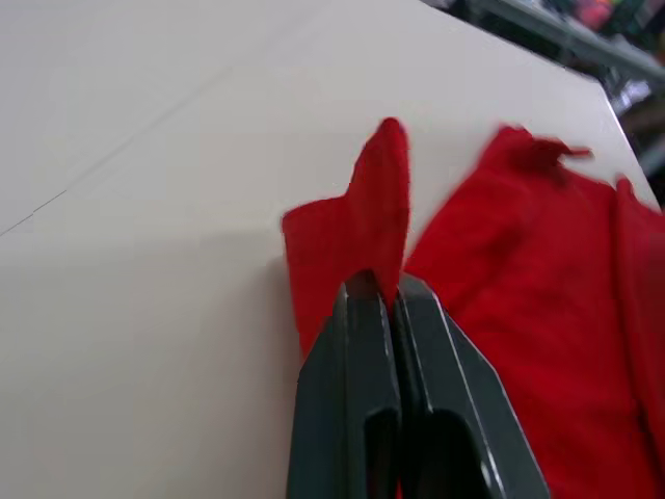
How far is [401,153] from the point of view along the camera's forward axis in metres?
0.081

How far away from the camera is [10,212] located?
166mm

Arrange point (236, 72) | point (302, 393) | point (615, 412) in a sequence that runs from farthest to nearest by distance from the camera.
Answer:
point (236, 72) → point (615, 412) → point (302, 393)

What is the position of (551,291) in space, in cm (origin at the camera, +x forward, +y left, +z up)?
(20.9, -11.2, -2.2)

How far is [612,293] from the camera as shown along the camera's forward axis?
23.1 cm

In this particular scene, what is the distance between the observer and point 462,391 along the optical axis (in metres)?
0.059

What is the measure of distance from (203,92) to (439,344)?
24.7 cm

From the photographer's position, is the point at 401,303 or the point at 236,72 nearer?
the point at 401,303

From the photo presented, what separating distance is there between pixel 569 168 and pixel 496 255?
168mm

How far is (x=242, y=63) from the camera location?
0.974 ft

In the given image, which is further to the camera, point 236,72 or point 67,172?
point 236,72

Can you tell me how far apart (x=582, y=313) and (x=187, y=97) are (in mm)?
256

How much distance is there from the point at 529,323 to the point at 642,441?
7.4cm

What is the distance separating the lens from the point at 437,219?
239 millimetres

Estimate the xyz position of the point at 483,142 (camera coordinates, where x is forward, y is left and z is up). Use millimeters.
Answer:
(329, -122, 85)

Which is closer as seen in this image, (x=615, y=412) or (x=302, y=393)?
(x=302, y=393)

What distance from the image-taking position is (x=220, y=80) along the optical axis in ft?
0.900

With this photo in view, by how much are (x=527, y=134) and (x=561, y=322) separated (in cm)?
20.9

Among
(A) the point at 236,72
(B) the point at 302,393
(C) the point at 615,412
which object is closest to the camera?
(B) the point at 302,393

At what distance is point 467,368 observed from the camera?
0.062 m

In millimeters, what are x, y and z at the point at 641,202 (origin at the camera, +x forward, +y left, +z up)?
(338, -259, 39)

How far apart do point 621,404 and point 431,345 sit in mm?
183

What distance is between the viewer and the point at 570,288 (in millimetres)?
219
